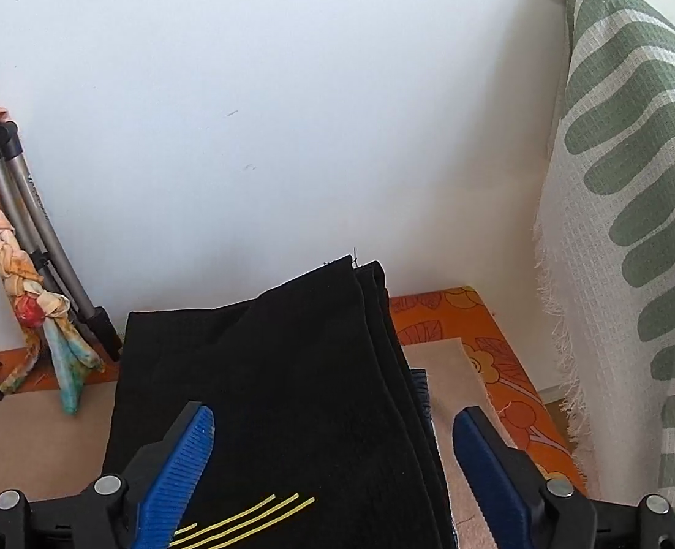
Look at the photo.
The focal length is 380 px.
**the depth at point (78, 462)? A rough figure will do.**
Approximately 265mm.

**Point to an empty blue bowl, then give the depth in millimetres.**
I can't tell, because I don't see any empty blue bowl.

